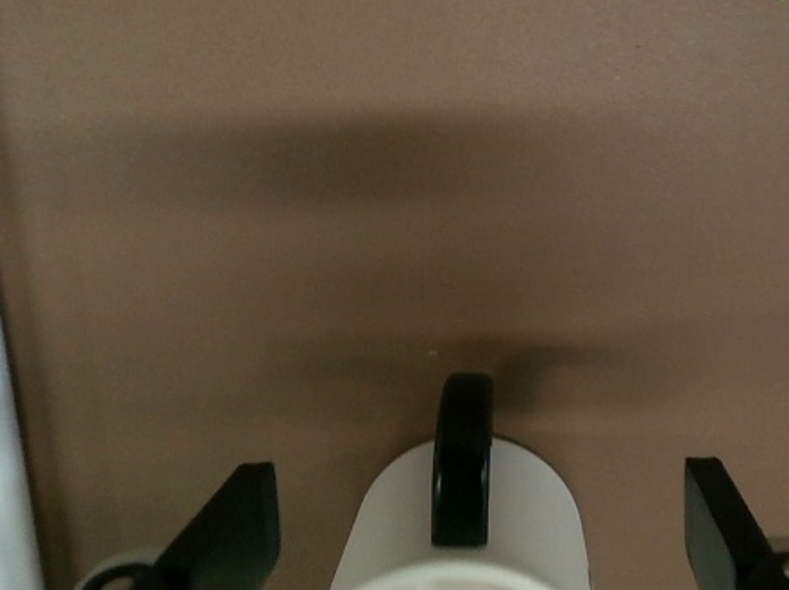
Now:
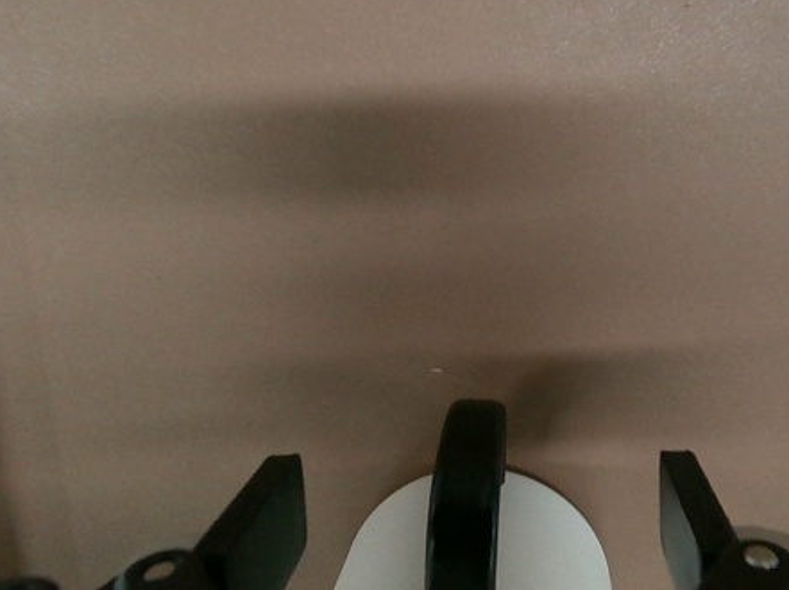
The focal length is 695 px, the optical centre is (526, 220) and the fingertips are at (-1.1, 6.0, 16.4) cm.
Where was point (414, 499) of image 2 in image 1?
[415, 462]
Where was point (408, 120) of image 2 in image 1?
[406, 141]
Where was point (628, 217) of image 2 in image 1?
[594, 220]
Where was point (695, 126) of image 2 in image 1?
[645, 145]
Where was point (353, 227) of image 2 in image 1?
[358, 231]
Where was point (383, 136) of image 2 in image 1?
[385, 154]
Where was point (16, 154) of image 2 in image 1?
[72, 173]
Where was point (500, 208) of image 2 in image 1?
[486, 213]
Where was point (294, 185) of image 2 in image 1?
[307, 196]
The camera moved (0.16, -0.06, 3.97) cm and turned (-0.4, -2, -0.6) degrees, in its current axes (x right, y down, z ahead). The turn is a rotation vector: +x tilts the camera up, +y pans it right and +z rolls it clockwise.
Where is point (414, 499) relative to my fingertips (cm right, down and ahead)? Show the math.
In image 1: (415, 462)
Lens distortion: small
Corrected for the turn = (415, 462) rotated by (0.4, 2, 0.6) degrees = (438, 454)
Shift in y = 454 - 499 = -45 px
Pixels from centre = 454 - 220 = 234 px
Depth = (focal length * move down - pixels from centre * move ahead) / shift = (695 * (-0.06) - 234 * 3.97) / (-45) = (-41.7 - 928.98) / (-45) = -970.68 / (-45) = 21.6 cm
Right of the camera = (x - centre x) * depth / focal length = (414 - 526) * 21.6 / 695 = -3.5 cm
Down from the camera = (y - centre y) * depth / focal length = (499 - 220) * 21.6 / 695 = 8.7 cm
From the fingertips = (right, down, depth) - fingertips = (-3.5, 8.7, 21.6) - (-1.1, 6.0, 16.4) = (-2.4, 2.7, 5.2) cm
If I closed now, would that point be between the fingertips? no
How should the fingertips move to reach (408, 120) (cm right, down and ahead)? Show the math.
In image 1: (406, 141)
Lens distortion: small
Corrected for the turn = (406, 141) rotated by (0.4, 2, 0.6) degrees = (432, 135)
Shift in x = 432 - 408 = 24 px
Pixels from centre = 432 - 526 = -94 px
Depth = (focal length * move right - pixels from centre * move ahead) / shift = (695 * 0.16 - (-94) * 3.97) / 24 = (111.2 - (-373.18)) / 24 = 484.38 / 24 = 20.2 cm
Right of the camera = (x - centre x) * depth / focal length = (408 - 526) * 20.2 / 695 = -3.4 cm
Down from the camera = (y - centre y) * depth / focal length = (120 - 220) * 20.2 / 695 = -2.9 cm
From the fingertips = (right, down, depth) - fingertips = (-3.4, -2.9, 20.2) - (-1.1, 6.0, 16.4) = (-2.3, -8.9, 3.8) cm
If I closed now, would that point be between the fingertips? no
